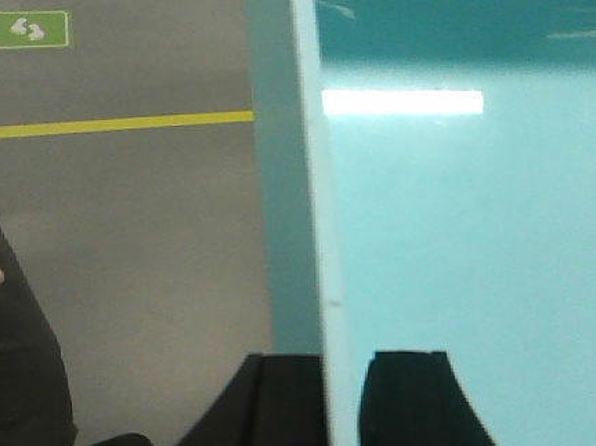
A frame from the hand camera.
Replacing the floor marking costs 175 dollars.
Depth reading at the spot at <544, 289>, in inches? Digits only.
Answer: 8.1
i need the depth for the spot at pixel <444, 427>
Measure in inches. Digits only.
Answer: 3.6
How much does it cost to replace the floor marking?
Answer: 175 dollars
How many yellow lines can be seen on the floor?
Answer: One
What's the depth to the spot at pixel <403, 104>, in inches? Digits only.
Answer: 8.4
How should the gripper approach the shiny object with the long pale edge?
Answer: Move in slowly and grip gently so the edge isn't knocked or scratched.
If you measured straight from the spot at pixel <46, 209> to the spot at pixel <444, 427> with a ruler, what would you get, in inches? Digits only.
Answer: 67.7
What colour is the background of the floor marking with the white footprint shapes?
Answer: Green
